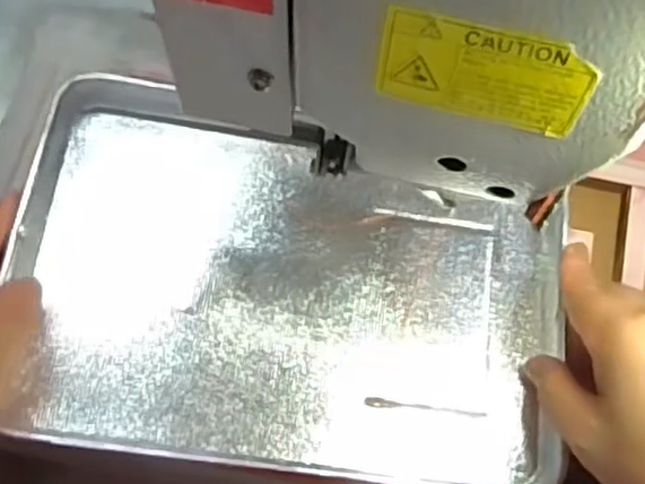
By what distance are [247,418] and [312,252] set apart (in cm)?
9.0

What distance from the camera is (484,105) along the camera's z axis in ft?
0.76

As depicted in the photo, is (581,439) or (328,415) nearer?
(581,439)

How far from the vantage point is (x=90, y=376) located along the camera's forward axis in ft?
1.11

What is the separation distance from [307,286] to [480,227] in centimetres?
9.8

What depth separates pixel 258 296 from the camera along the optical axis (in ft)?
1.21

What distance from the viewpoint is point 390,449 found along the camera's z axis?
34.6 cm

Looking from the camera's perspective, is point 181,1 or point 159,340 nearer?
point 181,1

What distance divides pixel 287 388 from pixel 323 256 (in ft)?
0.23

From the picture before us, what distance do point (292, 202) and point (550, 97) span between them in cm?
19.2

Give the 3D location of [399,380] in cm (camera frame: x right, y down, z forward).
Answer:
(3.7, 6.7, 36.0)

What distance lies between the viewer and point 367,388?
13.98 inches

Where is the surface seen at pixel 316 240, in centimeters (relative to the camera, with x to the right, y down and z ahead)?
(-0.2, 0.0, 38.4)

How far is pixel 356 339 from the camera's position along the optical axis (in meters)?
0.36

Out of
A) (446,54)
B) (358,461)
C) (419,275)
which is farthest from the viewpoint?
(419,275)

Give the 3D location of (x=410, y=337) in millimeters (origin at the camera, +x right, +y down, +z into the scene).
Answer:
(44, 48, 370)

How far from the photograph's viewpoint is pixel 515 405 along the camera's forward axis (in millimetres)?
361

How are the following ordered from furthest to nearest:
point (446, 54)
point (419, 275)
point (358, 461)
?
1. point (419, 275)
2. point (358, 461)
3. point (446, 54)

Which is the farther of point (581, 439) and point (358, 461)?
point (358, 461)

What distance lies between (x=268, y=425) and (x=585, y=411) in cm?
14.0

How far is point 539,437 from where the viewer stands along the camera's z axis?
352 millimetres

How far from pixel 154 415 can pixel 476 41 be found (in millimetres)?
218

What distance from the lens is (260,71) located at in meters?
0.26
